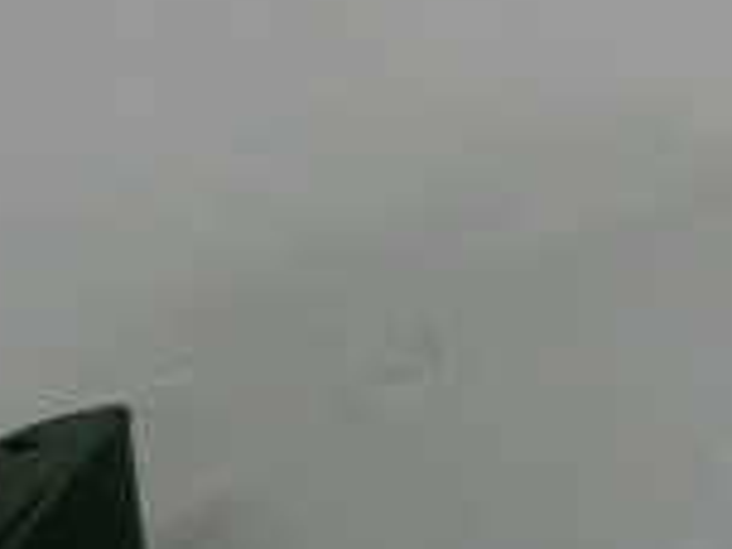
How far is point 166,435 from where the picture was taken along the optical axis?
114 millimetres

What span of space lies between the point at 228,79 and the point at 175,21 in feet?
0.045

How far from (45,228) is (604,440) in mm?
72

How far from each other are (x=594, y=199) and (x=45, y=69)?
0.075 metres

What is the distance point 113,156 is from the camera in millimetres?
138

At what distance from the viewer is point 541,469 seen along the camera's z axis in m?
0.107

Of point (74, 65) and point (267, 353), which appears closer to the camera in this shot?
point (267, 353)

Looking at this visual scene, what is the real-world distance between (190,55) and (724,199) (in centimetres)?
7.3

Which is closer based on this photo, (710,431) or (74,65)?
(710,431)

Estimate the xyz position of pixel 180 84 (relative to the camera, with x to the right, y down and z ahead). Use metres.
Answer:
(-0.024, -0.024, 0.144)

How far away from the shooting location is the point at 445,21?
14.6 centimetres

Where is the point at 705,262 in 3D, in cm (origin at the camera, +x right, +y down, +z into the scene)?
(4.0, -0.1, 12.0)

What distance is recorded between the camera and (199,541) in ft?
0.350

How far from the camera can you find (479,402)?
11.2cm

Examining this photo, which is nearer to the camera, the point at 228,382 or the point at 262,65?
the point at 228,382

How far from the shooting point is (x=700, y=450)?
0.106m

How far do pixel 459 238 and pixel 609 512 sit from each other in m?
0.038

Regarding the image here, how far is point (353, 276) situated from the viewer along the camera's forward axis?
0.124m

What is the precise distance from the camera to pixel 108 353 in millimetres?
121

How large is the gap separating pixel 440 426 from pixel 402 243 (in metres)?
0.025

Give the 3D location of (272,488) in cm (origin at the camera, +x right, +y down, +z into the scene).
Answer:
(-1.0, 2.3, 10.9)
